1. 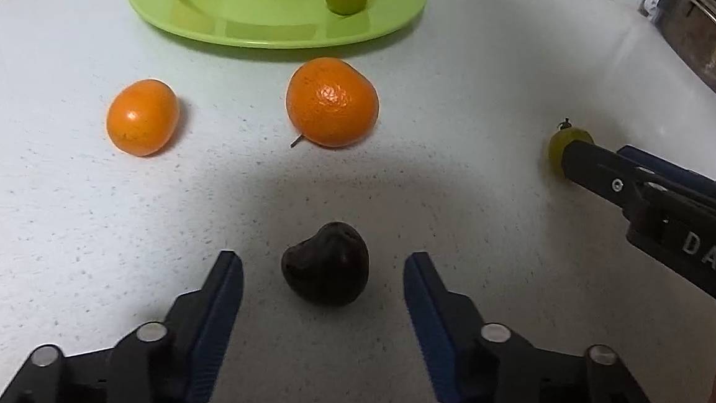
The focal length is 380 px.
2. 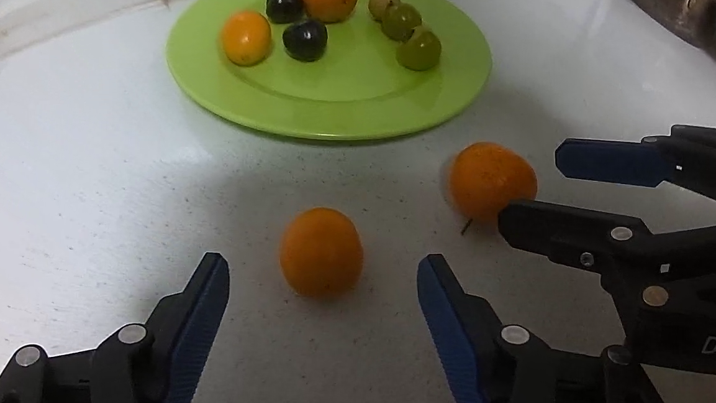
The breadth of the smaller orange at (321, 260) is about 0.030 m.
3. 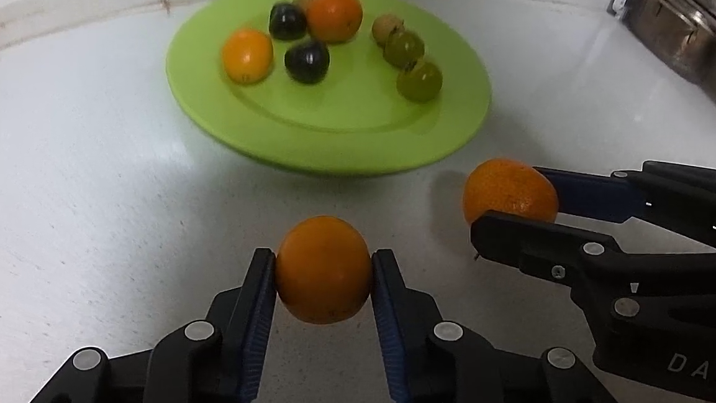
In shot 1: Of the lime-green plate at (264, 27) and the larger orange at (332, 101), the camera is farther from the lime-green plate.
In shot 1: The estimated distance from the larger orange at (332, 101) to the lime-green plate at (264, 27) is 0.096 m.
